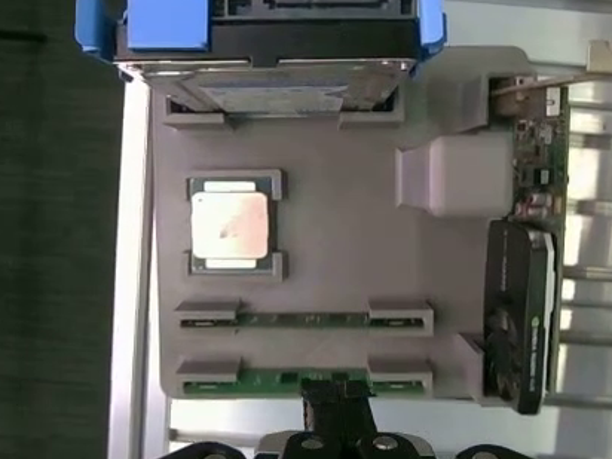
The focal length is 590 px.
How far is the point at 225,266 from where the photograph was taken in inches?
13.12

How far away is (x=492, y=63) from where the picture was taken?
1.092 feet

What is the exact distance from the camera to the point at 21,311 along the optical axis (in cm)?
121.6

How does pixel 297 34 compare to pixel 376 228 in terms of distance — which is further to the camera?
pixel 376 228

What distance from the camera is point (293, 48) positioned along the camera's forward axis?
18.9cm

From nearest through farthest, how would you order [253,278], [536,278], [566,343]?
[536,278], [253,278], [566,343]

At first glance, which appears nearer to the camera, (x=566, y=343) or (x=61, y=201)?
(x=566, y=343)

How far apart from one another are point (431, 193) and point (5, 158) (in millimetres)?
1192

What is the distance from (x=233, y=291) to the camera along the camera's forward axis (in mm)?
344

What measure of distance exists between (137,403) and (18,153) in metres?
0.989

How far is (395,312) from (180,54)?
193 millimetres

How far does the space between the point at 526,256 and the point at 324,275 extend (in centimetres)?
11.7

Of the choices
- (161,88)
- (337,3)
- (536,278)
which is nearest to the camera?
(337,3)

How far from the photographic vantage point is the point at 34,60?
46.28 inches

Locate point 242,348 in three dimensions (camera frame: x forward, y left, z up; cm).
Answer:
(34.8, 3.7, -7.0)

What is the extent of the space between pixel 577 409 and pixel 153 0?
336 millimetres

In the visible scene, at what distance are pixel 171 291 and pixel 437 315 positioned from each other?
15.7cm

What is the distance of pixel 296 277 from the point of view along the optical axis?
0.344 metres

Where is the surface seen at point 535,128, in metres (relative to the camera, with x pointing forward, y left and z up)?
(0.280, -0.111, 0.049)

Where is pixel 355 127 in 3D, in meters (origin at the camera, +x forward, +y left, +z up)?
(0.323, -0.028, 0.057)

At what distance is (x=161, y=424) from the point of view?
0.363 m

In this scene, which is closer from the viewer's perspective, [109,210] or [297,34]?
[297,34]

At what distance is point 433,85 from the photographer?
33.4 cm
